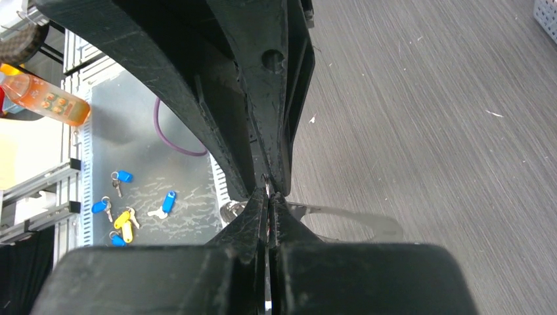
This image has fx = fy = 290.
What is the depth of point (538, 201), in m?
0.396
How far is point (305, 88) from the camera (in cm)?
15.7
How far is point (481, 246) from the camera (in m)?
0.404
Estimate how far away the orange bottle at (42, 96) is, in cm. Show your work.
Physical size ≈ 7.7 cm
Opposite edges: (36, 112), (49, 83)
Size in pixels = sqrt((49 - 36)^2 + (112 - 83)^2) = 32 px
Depth = focal length * physical size / size in pixels = 290 * 7.7 / 32 = 69.8 cm
